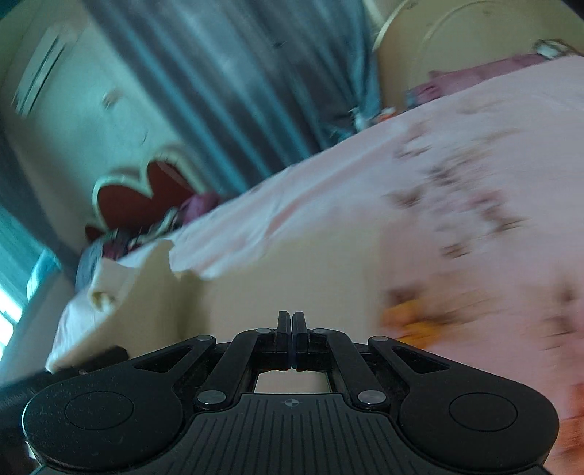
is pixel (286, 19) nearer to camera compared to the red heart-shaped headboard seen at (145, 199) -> yep
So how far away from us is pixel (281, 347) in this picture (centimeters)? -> ~10 centimeters
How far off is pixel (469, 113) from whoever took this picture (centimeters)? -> ~31 centimeters
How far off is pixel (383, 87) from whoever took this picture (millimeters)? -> ~1202 millimeters
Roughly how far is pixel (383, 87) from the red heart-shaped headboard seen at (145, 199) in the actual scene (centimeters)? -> ~173 centimeters
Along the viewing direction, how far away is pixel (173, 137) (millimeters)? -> ~1504 millimeters
